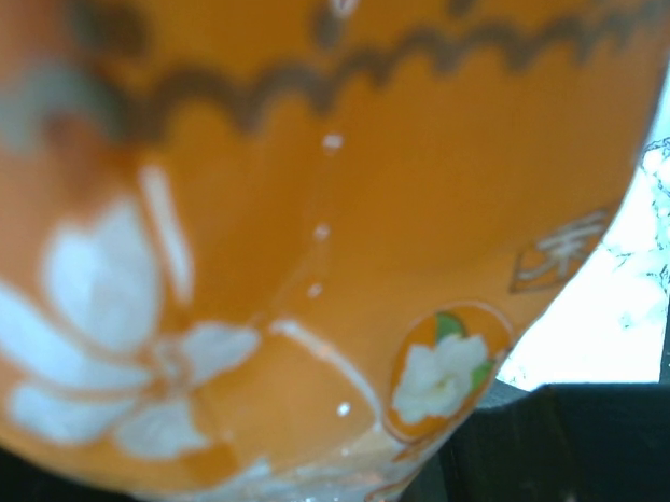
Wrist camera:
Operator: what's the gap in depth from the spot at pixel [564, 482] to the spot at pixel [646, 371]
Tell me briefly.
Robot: It's 18.8 centimetres deeper.
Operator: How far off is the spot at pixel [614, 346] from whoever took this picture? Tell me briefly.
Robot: About 22.5 centimetres.
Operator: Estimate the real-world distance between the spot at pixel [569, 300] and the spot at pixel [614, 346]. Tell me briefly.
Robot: Best guess: 3.2 centimetres.
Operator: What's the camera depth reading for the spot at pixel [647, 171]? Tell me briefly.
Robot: 25.7 centimetres from the camera.
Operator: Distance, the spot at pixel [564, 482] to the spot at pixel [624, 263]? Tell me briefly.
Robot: My estimate is 25.8 centimetres.
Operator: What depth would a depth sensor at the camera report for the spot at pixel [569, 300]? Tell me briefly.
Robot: It's about 23.8 centimetres away.
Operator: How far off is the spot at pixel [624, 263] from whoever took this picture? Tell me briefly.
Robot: That's 24.0 centimetres.
